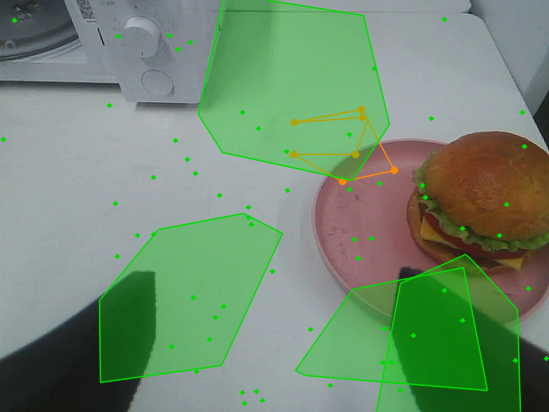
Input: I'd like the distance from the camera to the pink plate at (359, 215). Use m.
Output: 0.421
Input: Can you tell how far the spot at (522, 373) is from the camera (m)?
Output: 0.069
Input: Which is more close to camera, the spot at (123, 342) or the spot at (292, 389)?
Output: spot at (123, 342)
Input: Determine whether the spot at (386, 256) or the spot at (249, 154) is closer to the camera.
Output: spot at (386, 256)
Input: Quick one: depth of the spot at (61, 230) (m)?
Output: 0.425
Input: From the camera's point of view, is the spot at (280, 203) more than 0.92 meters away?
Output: no
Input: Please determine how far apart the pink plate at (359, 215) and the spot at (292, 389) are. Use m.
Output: 0.172
